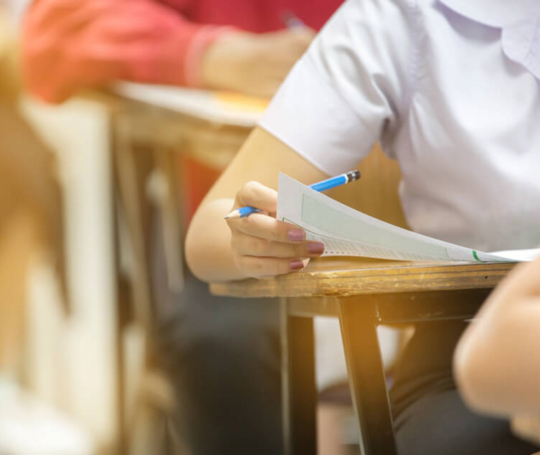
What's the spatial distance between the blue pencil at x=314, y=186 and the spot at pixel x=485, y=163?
~23.8 cm
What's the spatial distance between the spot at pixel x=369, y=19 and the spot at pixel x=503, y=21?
~13.8 cm
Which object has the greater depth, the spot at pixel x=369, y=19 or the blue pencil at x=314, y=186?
The spot at pixel x=369, y=19
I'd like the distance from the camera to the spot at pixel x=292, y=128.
~105.3 cm
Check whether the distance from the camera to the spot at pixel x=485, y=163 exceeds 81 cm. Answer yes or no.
Yes
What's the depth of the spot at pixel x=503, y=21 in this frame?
~104.0 cm
